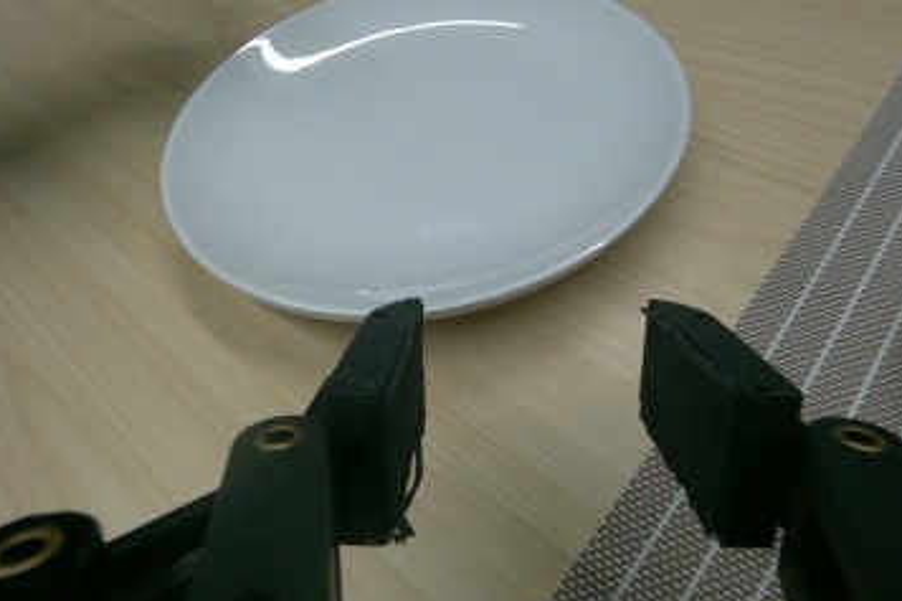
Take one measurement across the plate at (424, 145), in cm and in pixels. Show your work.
Real size ≈ 19.1 cm
Opposite edges: (165, 159), (680, 159)
Size in the image = 680 - 165 = 515 px
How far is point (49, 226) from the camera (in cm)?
23.5
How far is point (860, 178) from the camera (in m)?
0.202
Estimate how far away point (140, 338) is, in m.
0.195
